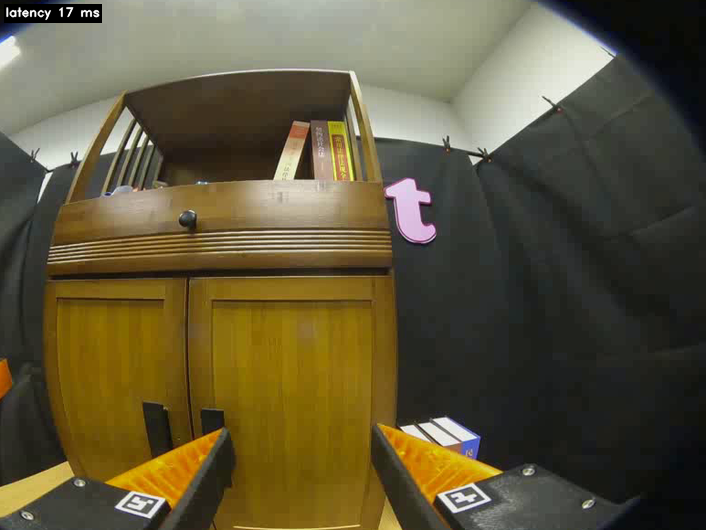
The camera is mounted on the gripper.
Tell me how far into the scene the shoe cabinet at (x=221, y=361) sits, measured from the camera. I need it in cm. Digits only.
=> 33
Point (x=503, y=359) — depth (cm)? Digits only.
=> 97
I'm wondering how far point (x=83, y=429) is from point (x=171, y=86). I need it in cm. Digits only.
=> 86
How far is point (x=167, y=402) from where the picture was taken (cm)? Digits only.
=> 30
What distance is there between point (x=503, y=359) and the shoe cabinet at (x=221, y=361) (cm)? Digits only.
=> 103
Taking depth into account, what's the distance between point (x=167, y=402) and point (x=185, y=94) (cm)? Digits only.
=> 78
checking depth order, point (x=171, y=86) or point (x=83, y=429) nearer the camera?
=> point (x=83, y=429)
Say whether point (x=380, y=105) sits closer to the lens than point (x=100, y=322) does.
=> No.
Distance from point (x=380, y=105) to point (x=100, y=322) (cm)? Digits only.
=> 190
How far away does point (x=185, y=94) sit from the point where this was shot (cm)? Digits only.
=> 54
